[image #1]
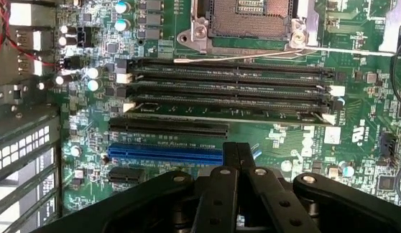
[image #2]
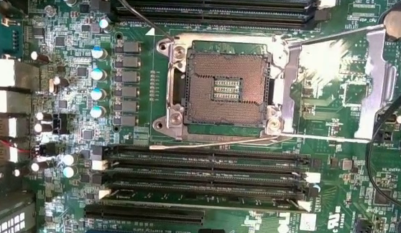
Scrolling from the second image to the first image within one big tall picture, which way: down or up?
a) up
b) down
b) down
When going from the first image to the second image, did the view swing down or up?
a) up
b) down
a) up
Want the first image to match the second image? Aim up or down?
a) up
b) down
a) up
